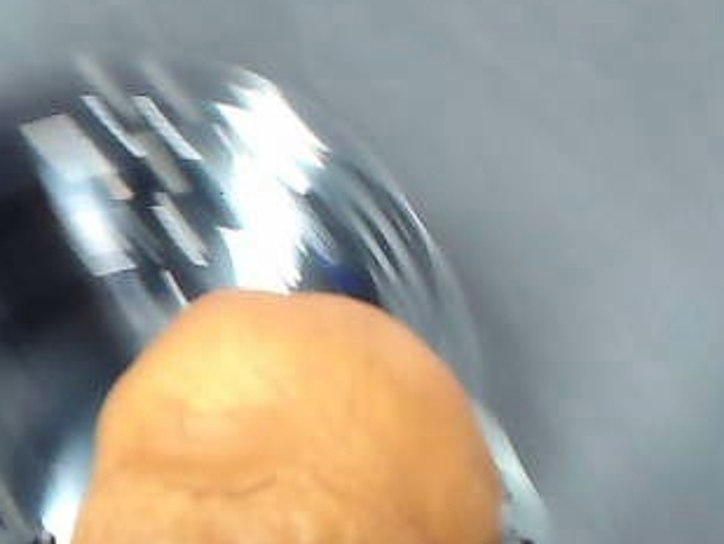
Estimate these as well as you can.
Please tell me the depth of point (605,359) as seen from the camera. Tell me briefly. 20.2in.
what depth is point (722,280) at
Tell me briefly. Looks like 21.1in.
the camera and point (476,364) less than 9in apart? no
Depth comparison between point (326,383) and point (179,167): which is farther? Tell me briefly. Point (179,167), it's more distant.
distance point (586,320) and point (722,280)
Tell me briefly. About 2.8in.
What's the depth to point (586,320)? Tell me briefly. Point (586,320) sits about 20.5in away.
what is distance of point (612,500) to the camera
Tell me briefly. I'd estimate 19.0in.
